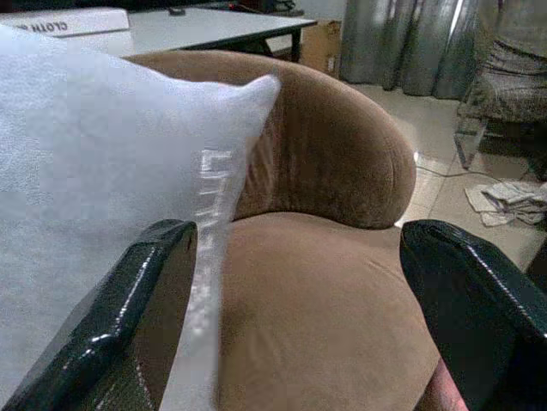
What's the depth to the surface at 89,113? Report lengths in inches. 6 in
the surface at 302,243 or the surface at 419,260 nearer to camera the surface at 419,260
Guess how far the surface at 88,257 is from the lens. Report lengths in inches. 6 in
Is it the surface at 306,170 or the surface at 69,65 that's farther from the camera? the surface at 306,170
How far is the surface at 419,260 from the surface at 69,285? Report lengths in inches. 6 in
